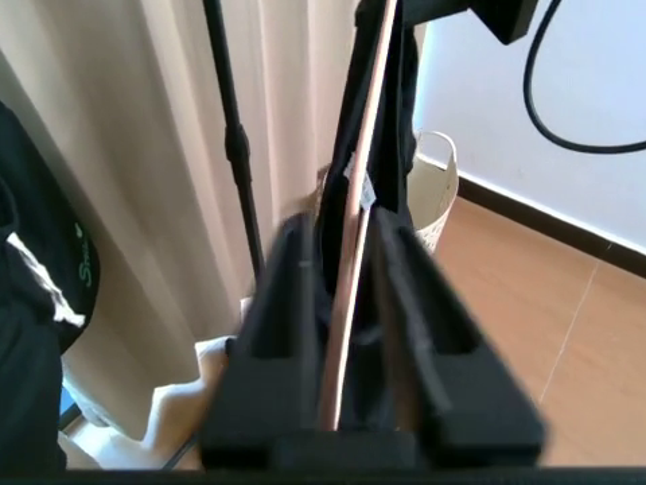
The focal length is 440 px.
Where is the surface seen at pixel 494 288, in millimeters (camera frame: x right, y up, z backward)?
(549, -148, -1419)

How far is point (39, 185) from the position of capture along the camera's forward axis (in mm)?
540

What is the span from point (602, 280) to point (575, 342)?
0.276 m

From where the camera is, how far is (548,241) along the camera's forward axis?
60.63 inches

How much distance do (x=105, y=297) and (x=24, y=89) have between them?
41.9cm

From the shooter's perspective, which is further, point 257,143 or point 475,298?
point 475,298

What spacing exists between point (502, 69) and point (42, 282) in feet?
4.297

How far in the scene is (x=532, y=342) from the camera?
1290 mm

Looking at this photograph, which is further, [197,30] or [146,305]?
[146,305]

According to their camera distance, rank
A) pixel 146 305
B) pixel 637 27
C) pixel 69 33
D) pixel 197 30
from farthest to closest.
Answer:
pixel 637 27 > pixel 146 305 > pixel 197 30 > pixel 69 33

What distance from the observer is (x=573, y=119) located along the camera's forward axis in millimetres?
1265

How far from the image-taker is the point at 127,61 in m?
0.627

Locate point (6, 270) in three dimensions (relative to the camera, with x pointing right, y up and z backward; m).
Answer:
(-0.275, -0.024, -0.370)

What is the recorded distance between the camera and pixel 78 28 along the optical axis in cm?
55.9

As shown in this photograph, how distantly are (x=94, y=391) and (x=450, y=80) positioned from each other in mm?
1315

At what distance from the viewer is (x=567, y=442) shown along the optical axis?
1103 millimetres

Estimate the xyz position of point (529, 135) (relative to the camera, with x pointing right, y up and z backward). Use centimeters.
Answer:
(64.3, 33.4, -137.8)

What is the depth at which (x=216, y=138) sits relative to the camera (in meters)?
0.857

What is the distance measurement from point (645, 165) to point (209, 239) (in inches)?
47.07

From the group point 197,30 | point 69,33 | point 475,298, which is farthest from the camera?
point 475,298

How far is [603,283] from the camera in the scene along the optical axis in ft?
4.666

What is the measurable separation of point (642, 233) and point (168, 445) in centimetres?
149.6

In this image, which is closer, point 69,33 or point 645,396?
point 69,33
